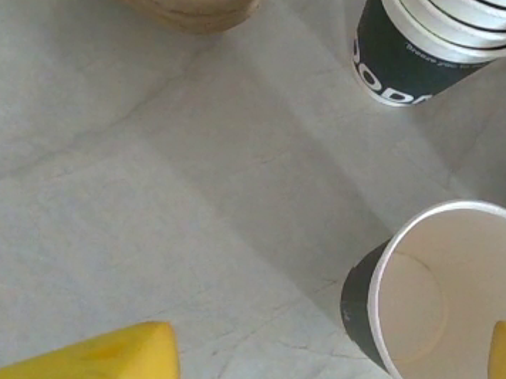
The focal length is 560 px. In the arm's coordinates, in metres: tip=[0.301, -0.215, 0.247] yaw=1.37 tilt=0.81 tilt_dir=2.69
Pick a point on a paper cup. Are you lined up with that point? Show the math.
Paper cup: at (474, 310)
Where the gripper would land if lowered straight down: (227, 338)
Gap right in the picture ≈ 0.126 m
Gap up in the picture ≈ 0.013 m
Picture right, in the arm's axes = (cos(yaw), sin(yaw)) = (cos(1.37), sin(1.37)) = (0.199, 0.980)
Picture up, in the arm's axes = (-sin(yaw), cos(yaw)) = (-0.980, 0.199)
Move = gap right · picture right + gap up · picture up = 0.126 · (0.199, 0.980) + 0.013 · (-0.980, 0.199) = (0.012, 0.126) m
Goal = tip + move = (0.301, -0.215) + (0.012, 0.126) = (0.313, -0.089) m
Length of the move = √(0.012² + 0.126²) = 0.127 m
Lined up (within 0.02 m)? 0.127 ≥ 0.02, so no
